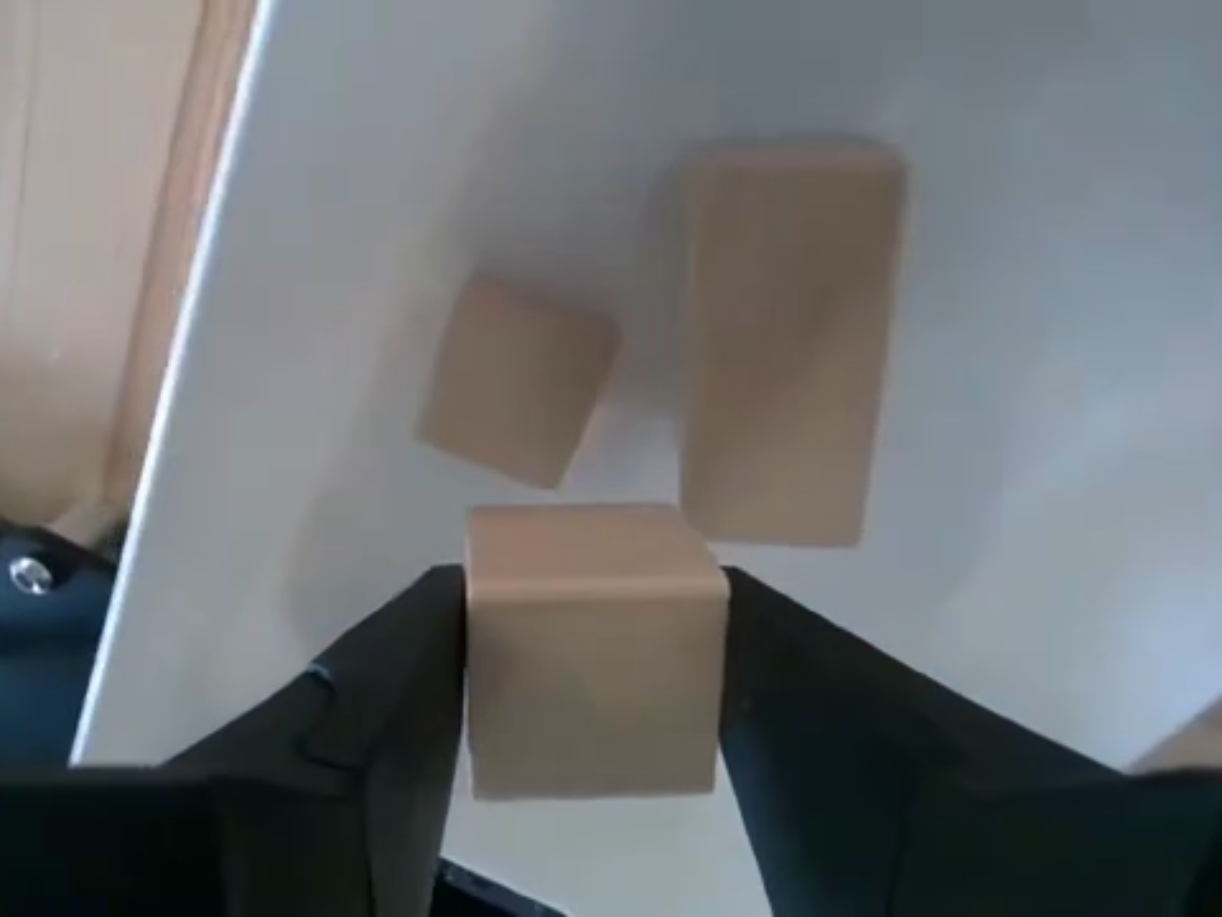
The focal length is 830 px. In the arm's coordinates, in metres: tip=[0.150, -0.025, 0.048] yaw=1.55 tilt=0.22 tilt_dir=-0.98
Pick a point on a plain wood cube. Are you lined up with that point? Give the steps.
Plain wood cube: at (589, 645)
Going straight down, the gripper lands at: (596, 610)
Offset right in the image ≈ 0.000 m
Offset up in the image ≈ 0.006 m, after correcting for the viewing angle (in raw pixels, the point is below the landing spot)
Image right, in the arm's axes = (cos(yaw), sin(yaw)) = (cos(1.55), sin(1.55)) = (0.021, 1.000)
Image up, in the arm's axes = (-sin(yaw), cos(yaw)) = (-1.000, 0.021)
Move = offset right × image right + offset up × image up = 0.000 × (0.021, 1.000) + 0.006 × (-1.000, 0.021) = (-0.006, 0.000) m
Target = tip + move = (0.150, -0.025) + (-0.006, 0.000) = (0.144, -0.025) m
Distance to move = √((-0.006)² + 0.000²) = 0.006 m
Lined up (within 0.02 m)? 0.006 < 0.02, so yes
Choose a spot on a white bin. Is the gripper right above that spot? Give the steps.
White bin: at (1078, 304)
Going straight down, the gripper lands at: (596, 610)
Offset right in the image ≈ 0.076 m
Offset up in the image ≈ 0.027 m
Image right, in the arm's axes = (cos(yaw), sin(yaw)) = (cos(1.55), sin(1.55)) = (0.021, 1.000)
Image up, in the arm's axes = (-sin(yaw), cos(yaw)) = (-1.000, 0.021)
Move = offset right × image right + offset up × image up = 0.076 × (0.021, 1.000) + 0.027 × (-1.000, 0.021) = (-0.025, 0.077) m
Target = tip + move = (0.150, -0.025) + (-0.025, 0.077) = (0.125, 0.052) m
Distance to move = √((-0.025)² + 0.077²) = 0.081 m
Lined up (within 0.02 m)? 0.081 ≥ 0.02, so no
